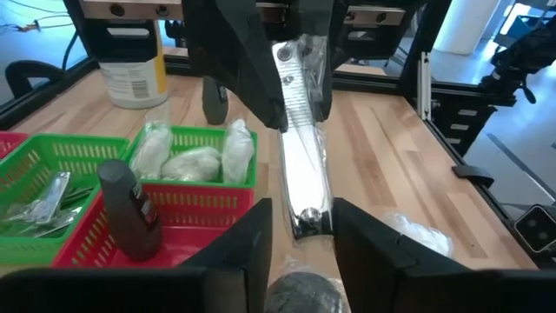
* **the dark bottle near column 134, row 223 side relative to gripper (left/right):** left
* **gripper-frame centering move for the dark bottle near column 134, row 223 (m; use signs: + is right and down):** [-0.136, 0.079]
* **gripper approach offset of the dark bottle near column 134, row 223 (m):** 0.111
